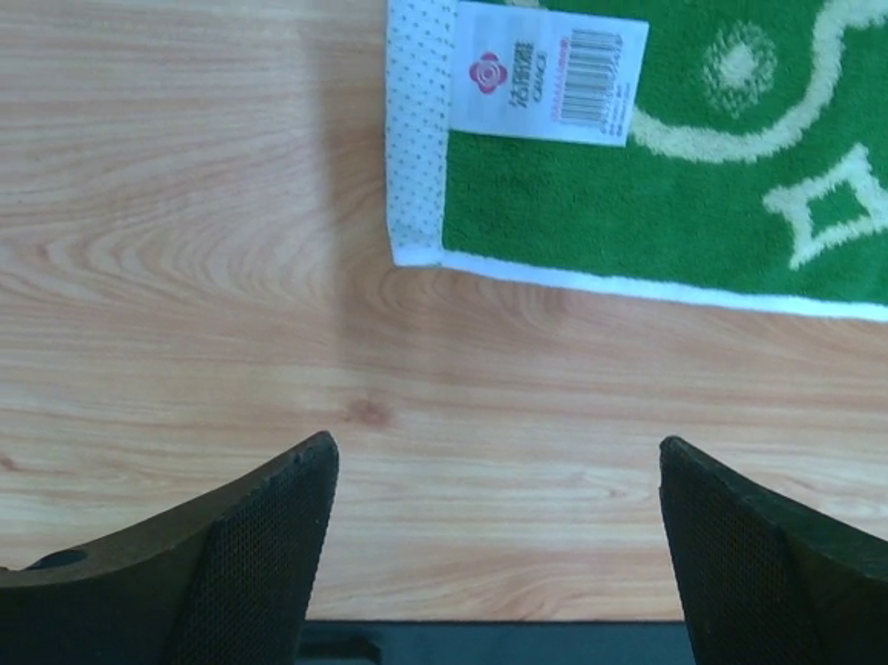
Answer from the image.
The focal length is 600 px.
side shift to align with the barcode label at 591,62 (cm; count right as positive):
+2.4
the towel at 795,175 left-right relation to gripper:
right
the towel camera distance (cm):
17.1
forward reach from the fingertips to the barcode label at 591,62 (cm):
7.9
